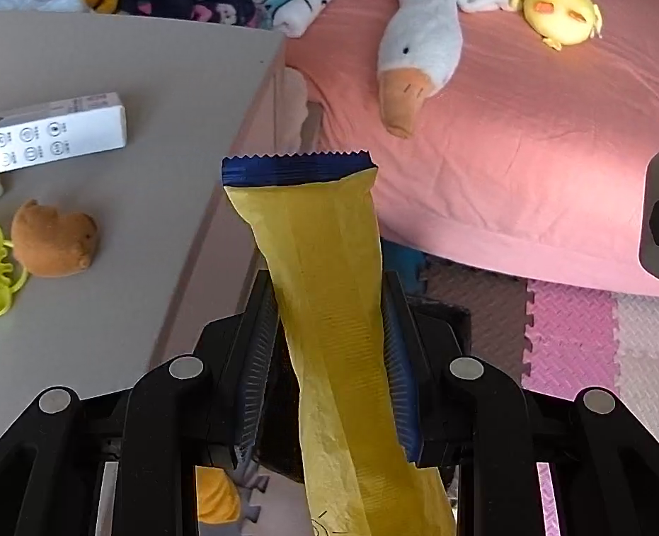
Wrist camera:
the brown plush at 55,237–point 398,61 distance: 58.3 centimetres
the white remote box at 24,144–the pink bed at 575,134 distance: 82.6 centimetres
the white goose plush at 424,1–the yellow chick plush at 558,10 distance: 36.2 centimetres
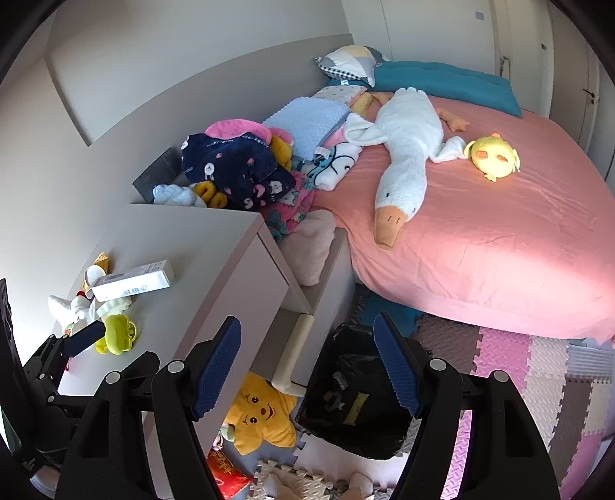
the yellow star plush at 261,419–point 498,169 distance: 122.6 centimetres
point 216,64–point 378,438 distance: 138.8 centimetres
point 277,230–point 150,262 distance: 35.1 centimetres
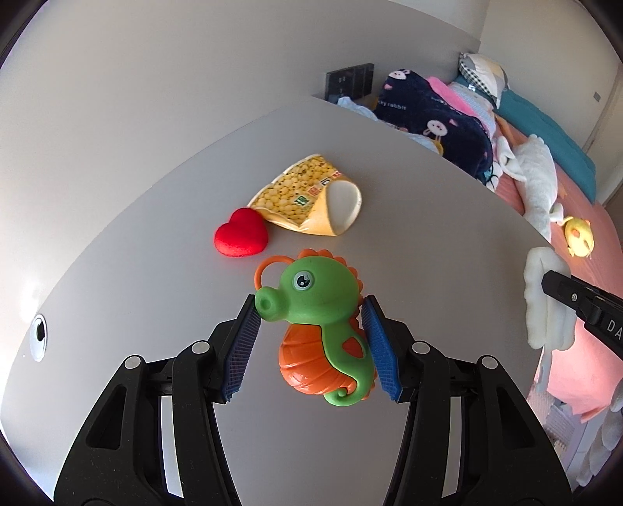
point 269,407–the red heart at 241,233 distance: 14.0 centimetres
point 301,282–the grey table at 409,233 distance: 16.3 centimetres
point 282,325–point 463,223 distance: 22.3 centimetres
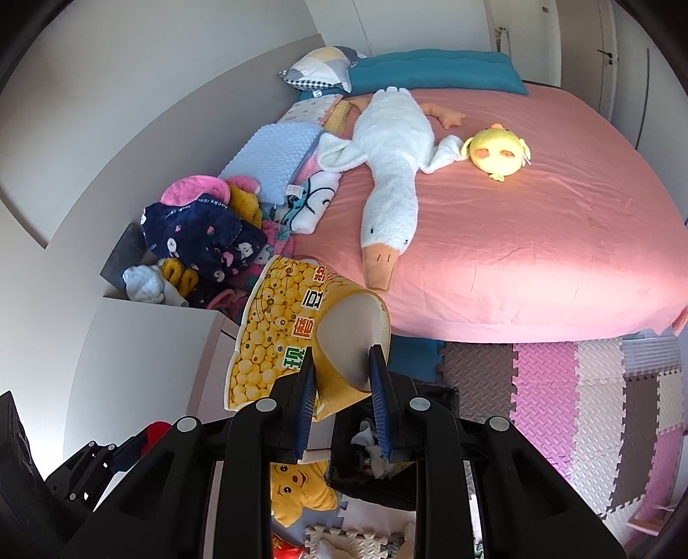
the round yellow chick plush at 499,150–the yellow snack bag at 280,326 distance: 79.6 centimetres
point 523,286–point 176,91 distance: 124.0 centimetres
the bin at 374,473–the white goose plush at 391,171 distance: 91.4 centimetres
